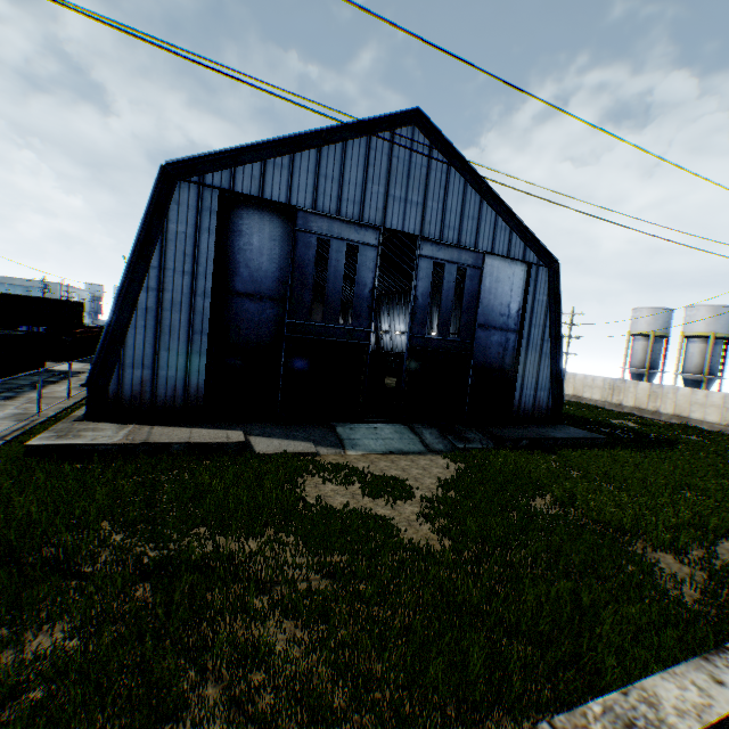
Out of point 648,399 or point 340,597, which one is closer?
point 340,597

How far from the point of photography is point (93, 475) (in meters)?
11.0

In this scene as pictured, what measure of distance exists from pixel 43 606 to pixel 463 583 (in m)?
7.65

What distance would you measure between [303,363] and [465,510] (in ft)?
34.7

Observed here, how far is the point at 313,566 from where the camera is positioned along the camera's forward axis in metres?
8.00

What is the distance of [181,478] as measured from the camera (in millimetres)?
11250

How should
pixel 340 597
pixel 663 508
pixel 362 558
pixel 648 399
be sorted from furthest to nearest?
pixel 648 399
pixel 663 508
pixel 362 558
pixel 340 597

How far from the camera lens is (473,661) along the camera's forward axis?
5.72 metres

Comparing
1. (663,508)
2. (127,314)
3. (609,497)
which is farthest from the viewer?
(127,314)

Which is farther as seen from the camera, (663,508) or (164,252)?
(164,252)

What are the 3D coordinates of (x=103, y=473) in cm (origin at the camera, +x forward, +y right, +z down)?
(1111, -797, 332)

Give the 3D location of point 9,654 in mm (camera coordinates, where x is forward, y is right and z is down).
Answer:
(5410, -5266, 4303)

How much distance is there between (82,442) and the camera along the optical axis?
12.6 m

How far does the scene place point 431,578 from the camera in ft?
25.8

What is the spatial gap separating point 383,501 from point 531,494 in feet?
18.1

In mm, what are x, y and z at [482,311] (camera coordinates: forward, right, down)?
(22578, 7303, -3281)

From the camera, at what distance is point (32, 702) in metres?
4.51

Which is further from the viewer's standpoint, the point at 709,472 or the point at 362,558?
the point at 709,472

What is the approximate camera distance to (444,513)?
11102 mm

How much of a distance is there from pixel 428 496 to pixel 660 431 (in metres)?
27.6

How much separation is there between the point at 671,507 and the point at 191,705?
15964 millimetres

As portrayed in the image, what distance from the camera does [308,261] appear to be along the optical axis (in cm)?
1806

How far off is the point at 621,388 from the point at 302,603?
149ft
